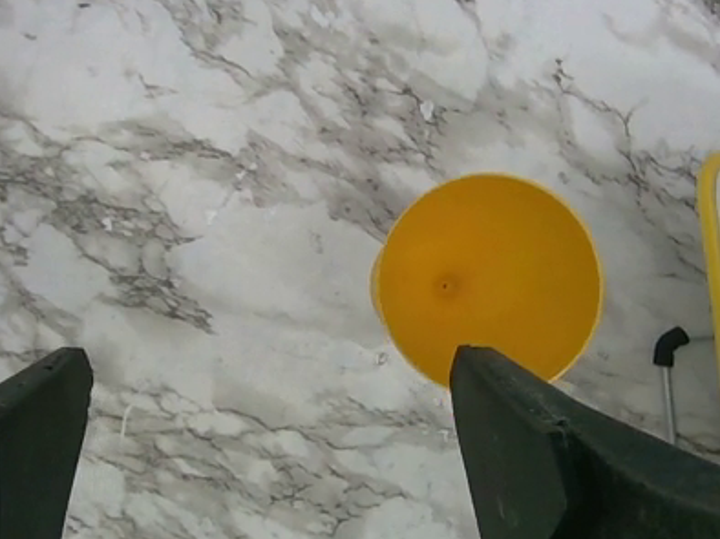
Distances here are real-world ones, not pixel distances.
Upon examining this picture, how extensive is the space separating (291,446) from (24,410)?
33.2 cm

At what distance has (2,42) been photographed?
1.408 feet

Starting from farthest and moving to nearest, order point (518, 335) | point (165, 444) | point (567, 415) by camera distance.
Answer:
point (165, 444) > point (518, 335) > point (567, 415)

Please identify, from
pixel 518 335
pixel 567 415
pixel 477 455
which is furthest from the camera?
pixel 518 335

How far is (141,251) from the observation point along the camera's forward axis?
42.9 centimetres

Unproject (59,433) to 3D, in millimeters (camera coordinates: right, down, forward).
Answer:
(-53, 29, 124)

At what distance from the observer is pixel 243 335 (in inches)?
16.92

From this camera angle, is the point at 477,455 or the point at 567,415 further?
the point at 477,455

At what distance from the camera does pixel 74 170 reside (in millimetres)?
429

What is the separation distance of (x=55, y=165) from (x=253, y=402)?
189 millimetres

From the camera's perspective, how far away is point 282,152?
1.422ft

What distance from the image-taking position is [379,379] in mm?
432

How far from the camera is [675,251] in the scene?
440 mm

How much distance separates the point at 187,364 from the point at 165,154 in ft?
0.421

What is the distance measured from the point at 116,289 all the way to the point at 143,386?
0.061 meters

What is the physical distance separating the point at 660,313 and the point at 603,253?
0.049 m

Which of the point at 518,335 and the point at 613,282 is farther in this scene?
the point at 613,282

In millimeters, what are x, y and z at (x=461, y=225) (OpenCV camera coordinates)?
(42, -19, 309)

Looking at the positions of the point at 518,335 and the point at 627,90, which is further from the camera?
the point at 627,90

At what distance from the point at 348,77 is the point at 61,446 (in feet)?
1.139

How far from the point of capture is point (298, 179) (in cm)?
43.3

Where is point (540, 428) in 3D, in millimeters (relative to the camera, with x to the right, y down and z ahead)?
(24, 22, 100)

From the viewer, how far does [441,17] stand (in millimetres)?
439
